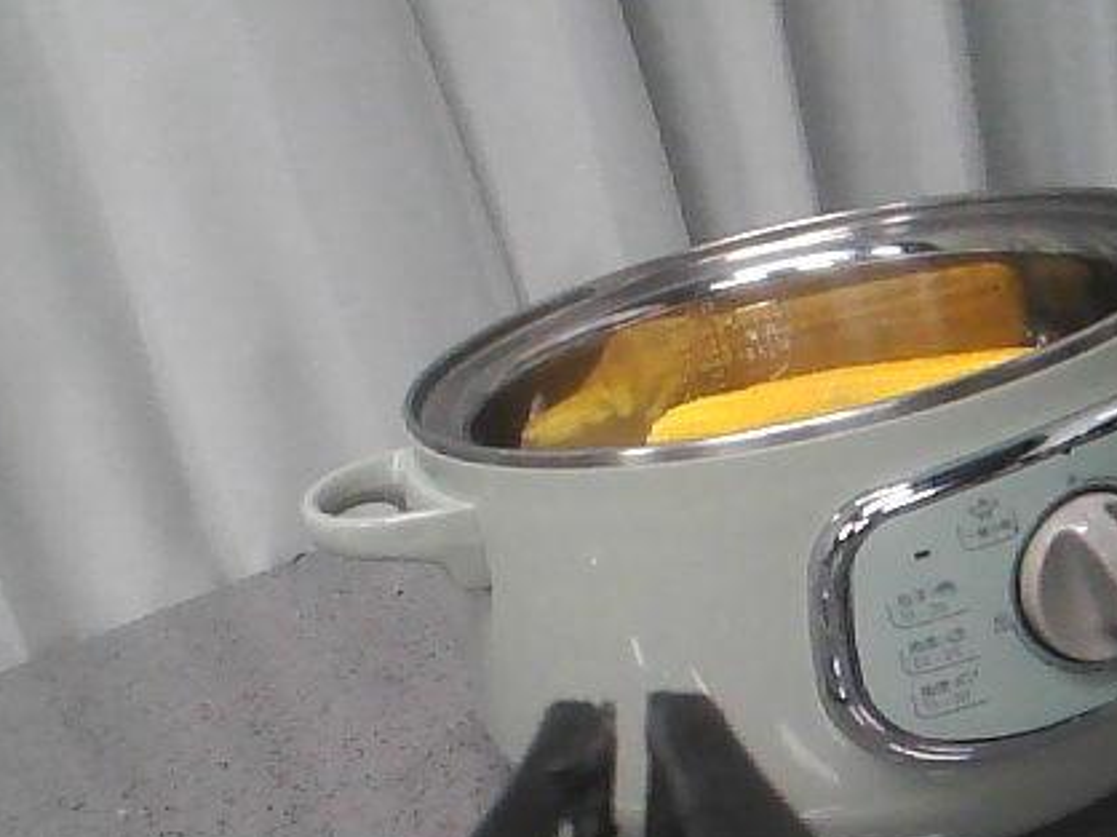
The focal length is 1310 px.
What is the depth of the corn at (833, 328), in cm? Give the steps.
Real size ~ 16.6 cm
Opposite edges: (563, 399), (1018, 280)
Size in the image = sqrt((1018 - 563)**2 + (399 - 280)**2) = 470 px
Distance from the camera = focal length * real size / size in the image = 1310 * 16.6 / 470 = 46.3 cm
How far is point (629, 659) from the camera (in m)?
0.33
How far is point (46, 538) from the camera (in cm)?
65.9
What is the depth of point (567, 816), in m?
0.09
